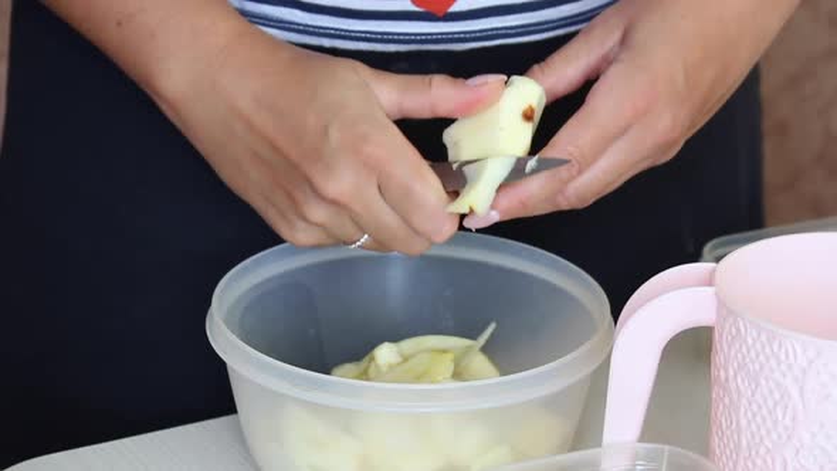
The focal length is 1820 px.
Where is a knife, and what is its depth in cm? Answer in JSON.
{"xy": [517, 172], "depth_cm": 84.0}
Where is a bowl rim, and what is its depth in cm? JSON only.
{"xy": [402, 390], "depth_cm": 78.0}
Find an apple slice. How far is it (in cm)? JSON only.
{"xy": [494, 142], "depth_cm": 82.9}
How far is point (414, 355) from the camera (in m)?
0.871
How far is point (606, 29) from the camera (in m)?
0.906
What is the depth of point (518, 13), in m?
0.956
